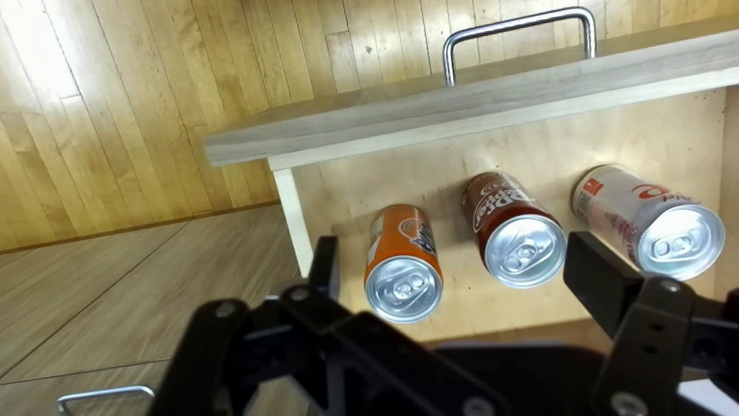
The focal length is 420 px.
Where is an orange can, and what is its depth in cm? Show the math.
Pixel: (402, 260)
Endpoints: (366, 264), (438, 264)
Size in pixels = 438 - 366 = 72 px
True size ≈ 5.0 cm
Depth = focal length · true size / size in pixels = 420 · 5.0 / 72 = 29.2 cm
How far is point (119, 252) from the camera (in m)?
0.946
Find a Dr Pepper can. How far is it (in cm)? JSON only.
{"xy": [514, 231], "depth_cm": 28.0}
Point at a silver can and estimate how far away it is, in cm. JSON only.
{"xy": [649, 223], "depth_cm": 27.1}
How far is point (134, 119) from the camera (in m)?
1.091
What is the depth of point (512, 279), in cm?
28.8
